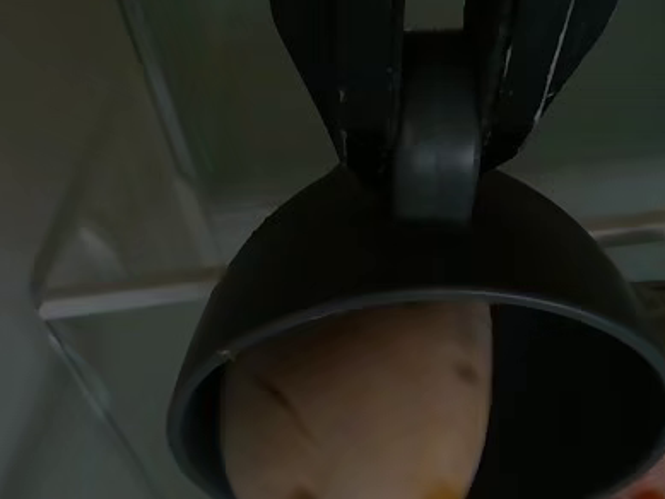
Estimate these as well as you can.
<question>From where this photo was taken, how far away is the pale potato @ 354,453?
(A) 8.7 inches (B) 19.0 inches (C) 3.9 inches</question>
<answer>C</answer>
<question>Tell me if pixel 416,489 is beyond 2 inches from the camera.
(A) Yes (B) No</question>
<answer>A</answer>
<question>Is it pixel 240,388 or pixel 171,110 that's closer to the camera?
(A) pixel 171,110 (B) pixel 240,388</question>
<answer>B</answer>
<question>Of pixel 407,197 and pixel 327,375, which one is farther from the camera?
(A) pixel 407,197 (B) pixel 327,375</question>
<answer>B</answer>
<question>What's the distance from my viewpoint to pixel 281,0?
(A) 5.4 inches (B) 2.8 inches</question>
<answer>B</answer>
<question>What's the camera depth reading for pixel 395,221?
(A) 3.5 inches (B) 7.3 inches (C) 1.7 inches</question>
<answer>A</answer>
